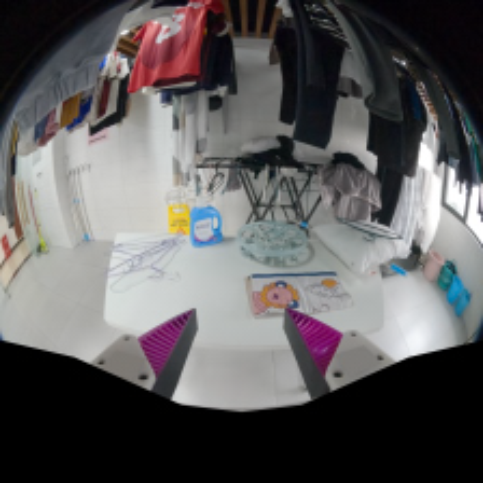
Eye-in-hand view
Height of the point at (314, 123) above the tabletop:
549 mm
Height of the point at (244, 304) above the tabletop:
0 mm
